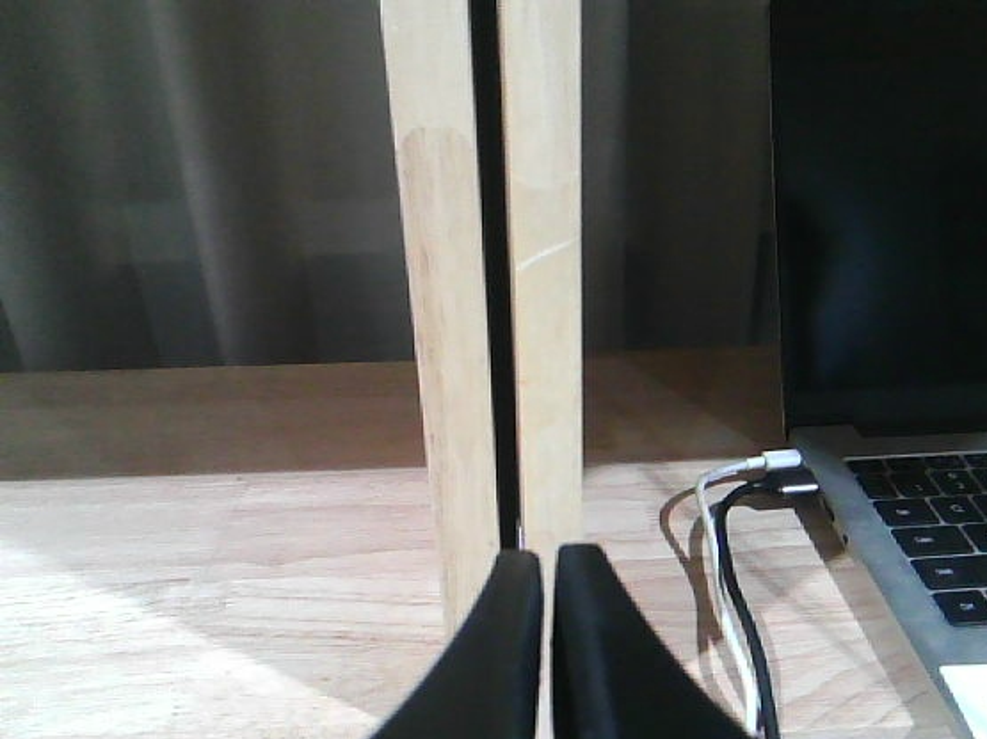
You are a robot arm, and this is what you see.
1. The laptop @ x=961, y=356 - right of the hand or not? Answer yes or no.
Yes
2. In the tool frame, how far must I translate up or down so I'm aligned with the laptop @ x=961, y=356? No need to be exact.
0.08 m down
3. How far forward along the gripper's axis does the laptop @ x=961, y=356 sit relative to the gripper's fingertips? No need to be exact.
0.31 m
